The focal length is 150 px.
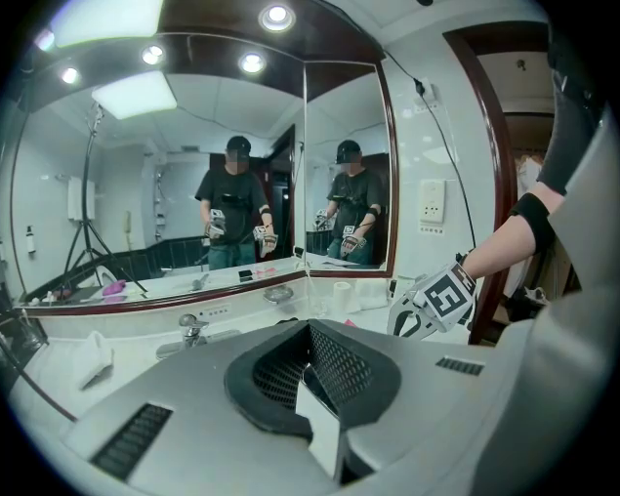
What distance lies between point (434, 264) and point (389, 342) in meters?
0.561

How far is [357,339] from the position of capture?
7.8 centimetres

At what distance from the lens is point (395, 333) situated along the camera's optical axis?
0.832ft

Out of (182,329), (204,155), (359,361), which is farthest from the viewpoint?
(204,155)

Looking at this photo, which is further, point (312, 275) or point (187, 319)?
point (312, 275)

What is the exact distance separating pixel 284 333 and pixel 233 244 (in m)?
1.083

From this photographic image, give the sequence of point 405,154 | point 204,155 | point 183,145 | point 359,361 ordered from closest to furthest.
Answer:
point 359,361 → point 405,154 → point 183,145 → point 204,155

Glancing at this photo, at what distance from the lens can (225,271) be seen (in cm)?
90.1

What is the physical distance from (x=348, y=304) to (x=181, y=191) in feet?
8.196

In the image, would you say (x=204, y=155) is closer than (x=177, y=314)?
No

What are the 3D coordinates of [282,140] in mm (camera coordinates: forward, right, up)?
(1206, -258, 1040)

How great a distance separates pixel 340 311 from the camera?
533 mm

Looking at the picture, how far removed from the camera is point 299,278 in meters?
0.599

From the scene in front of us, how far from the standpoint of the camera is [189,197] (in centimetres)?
172.1

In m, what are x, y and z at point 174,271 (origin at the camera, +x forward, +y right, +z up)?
(1.726, -2.052, -0.375)

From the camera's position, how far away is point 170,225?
1.633m

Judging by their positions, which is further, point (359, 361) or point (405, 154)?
point (405, 154)

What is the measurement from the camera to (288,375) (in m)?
0.077

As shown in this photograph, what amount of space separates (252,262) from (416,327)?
112.3 centimetres

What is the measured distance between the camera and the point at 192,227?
73.23 inches

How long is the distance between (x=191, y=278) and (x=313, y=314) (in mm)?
779

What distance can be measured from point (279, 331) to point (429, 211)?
23.25 inches

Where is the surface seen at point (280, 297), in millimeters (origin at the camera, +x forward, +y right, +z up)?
(490, -101, -172)
